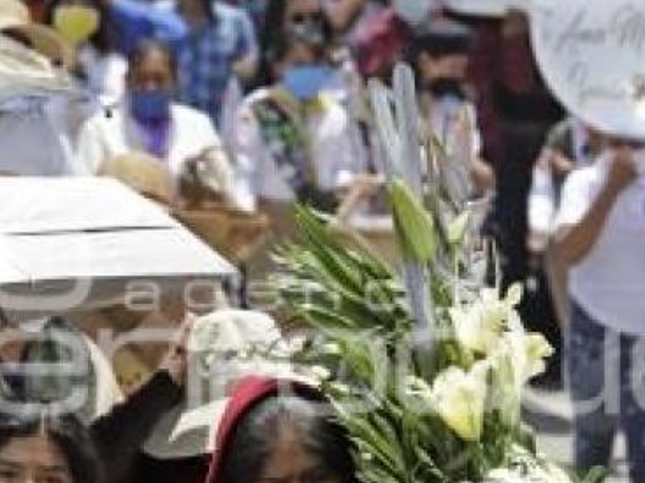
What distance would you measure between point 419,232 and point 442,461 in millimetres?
469

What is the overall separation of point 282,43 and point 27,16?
1.91 meters

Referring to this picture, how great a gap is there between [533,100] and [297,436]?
492 inches

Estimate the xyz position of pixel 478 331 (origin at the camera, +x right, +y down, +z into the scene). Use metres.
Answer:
(0.27, 0.16, 6.87)

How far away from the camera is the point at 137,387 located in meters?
8.97

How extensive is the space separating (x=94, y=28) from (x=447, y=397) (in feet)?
35.0

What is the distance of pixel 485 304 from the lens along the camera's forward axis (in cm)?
695

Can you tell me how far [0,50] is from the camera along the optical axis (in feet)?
35.2

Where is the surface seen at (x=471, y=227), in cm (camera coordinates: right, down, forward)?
(27, -3, 724)

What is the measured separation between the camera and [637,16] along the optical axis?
12.3 meters

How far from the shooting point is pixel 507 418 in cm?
683

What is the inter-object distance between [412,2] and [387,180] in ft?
38.9

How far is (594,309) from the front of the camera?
12.9 metres

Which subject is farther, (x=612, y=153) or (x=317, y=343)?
(x=612, y=153)

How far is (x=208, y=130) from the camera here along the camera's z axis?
15.4m

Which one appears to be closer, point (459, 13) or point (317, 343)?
point (317, 343)

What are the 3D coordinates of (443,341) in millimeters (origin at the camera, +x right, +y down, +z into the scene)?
(212, 176, 6910)

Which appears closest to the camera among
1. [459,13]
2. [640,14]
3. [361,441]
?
[361,441]

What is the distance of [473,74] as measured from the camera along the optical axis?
19219 mm

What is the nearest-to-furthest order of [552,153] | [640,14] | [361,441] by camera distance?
[361,441] → [640,14] → [552,153]

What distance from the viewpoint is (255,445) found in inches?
264

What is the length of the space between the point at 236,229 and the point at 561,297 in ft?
4.54

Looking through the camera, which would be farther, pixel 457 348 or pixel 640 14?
pixel 640 14
